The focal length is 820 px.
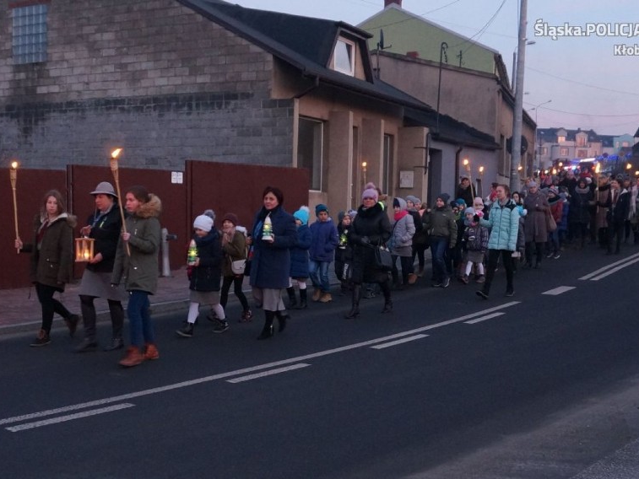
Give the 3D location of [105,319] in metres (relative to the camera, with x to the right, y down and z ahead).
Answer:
(-2.98, 1.11, 11.43)

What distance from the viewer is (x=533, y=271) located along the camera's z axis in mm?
17410

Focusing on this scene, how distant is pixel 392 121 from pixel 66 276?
1883 centimetres

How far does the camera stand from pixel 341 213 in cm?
1440

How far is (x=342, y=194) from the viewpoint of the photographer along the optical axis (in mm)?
22936

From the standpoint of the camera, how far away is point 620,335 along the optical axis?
407 inches

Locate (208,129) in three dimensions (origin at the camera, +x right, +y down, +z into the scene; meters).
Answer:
(-2.94, -2.91, 21.62)

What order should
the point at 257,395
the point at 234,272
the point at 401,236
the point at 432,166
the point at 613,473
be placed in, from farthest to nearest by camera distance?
1. the point at 432,166
2. the point at 401,236
3. the point at 234,272
4. the point at 257,395
5. the point at 613,473

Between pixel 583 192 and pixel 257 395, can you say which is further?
pixel 583 192

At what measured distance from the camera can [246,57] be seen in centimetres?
2075

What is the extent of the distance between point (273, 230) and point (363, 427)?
3.81m

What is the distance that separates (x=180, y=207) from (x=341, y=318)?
612cm

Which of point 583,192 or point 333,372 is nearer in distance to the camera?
point 333,372

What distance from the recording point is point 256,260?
32.6ft

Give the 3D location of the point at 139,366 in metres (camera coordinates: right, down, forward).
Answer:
(-1.85, 1.31, 8.41)

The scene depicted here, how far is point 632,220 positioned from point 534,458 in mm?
17415

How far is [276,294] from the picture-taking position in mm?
9900

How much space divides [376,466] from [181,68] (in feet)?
58.2

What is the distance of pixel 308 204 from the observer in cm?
2128

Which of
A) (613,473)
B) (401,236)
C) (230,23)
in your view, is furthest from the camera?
(230,23)

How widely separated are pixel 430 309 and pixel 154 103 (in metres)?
12.4

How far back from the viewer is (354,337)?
1024 centimetres

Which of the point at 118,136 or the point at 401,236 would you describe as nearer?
the point at 401,236
